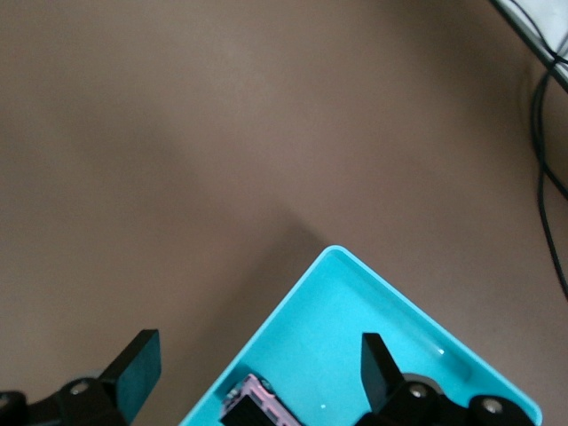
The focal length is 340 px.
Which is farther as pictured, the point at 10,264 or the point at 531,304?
the point at 10,264

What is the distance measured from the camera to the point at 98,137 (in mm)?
437

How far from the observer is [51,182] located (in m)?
0.44

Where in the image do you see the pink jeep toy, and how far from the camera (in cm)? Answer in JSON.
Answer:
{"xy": [265, 399], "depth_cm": 37.1}

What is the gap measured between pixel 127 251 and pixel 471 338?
42.5 cm

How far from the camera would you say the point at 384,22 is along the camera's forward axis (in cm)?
42.9

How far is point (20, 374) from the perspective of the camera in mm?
419

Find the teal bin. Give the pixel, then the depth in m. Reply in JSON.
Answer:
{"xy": [390, 293], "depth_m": 0.355}

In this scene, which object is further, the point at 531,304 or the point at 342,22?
the point at 342,22

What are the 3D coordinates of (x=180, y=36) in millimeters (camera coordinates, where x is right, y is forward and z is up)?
(-137, 442, 230)

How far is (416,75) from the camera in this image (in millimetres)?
422

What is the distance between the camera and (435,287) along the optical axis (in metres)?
0.40

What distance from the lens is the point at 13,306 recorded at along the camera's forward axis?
0.43m

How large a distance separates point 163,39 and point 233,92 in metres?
0.12

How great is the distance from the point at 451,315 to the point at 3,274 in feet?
1.81

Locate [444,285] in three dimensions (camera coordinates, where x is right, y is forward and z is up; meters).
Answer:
(0.186, 0.402, -0.083)

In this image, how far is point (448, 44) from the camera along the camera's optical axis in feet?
1.39

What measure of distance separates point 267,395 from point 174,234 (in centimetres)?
21.6
